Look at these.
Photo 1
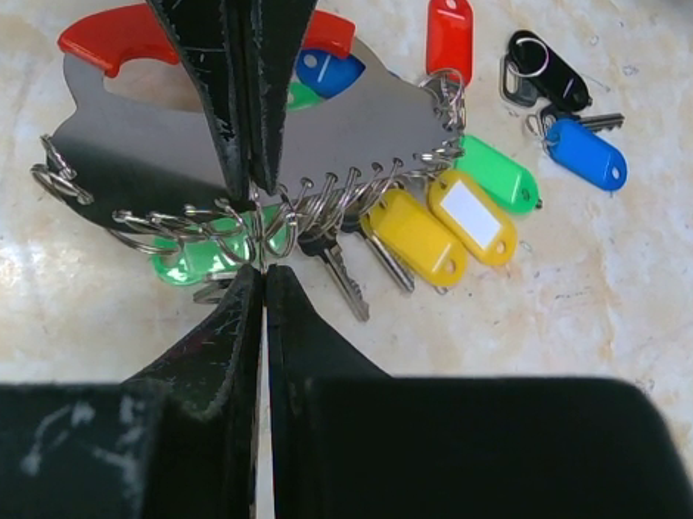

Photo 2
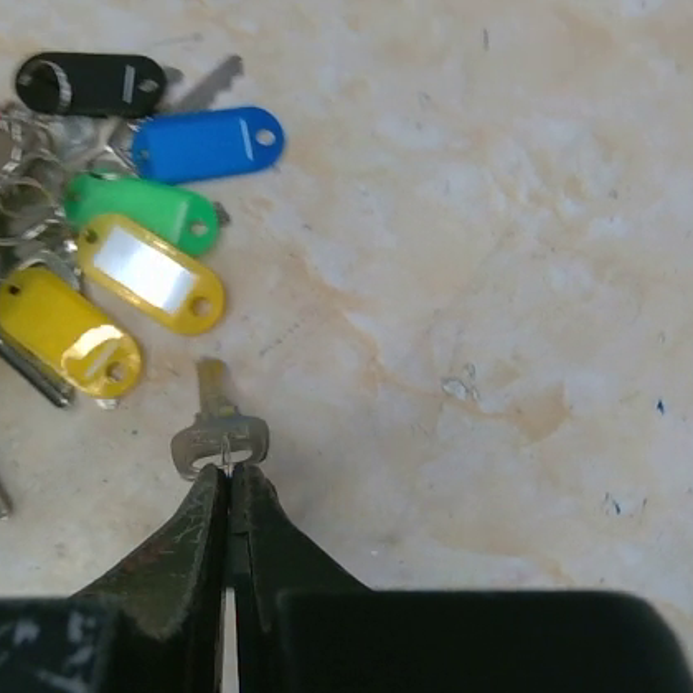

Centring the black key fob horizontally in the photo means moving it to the right.
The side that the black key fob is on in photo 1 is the right.
